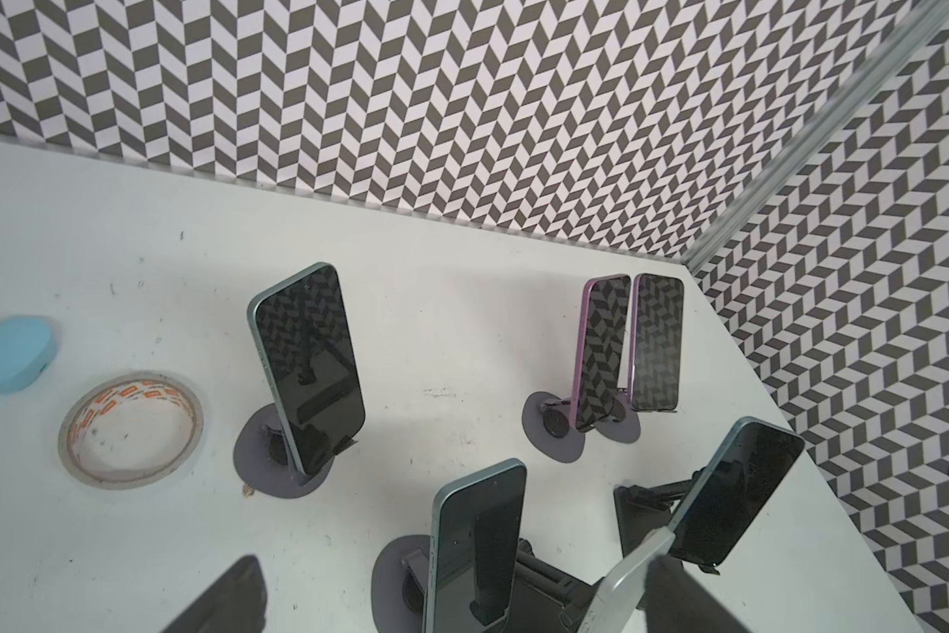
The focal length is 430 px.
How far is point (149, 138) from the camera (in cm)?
53.4
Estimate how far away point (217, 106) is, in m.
0.523
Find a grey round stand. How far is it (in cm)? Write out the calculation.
Pixel: (273, 478)
Endpoints: (243, 427), (309, 492)
Size in the image = sqrt((309 - 243)**2 + (492 - 427)**2) = 93 px
Actual size ~ 8.0 cm
Distance = focal length * actual size / size in the image = 430 * 8.0 / 93 = 37.0 cm
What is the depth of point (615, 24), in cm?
54.1
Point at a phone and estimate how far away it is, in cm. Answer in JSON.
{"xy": [299, 326], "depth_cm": 29.7}
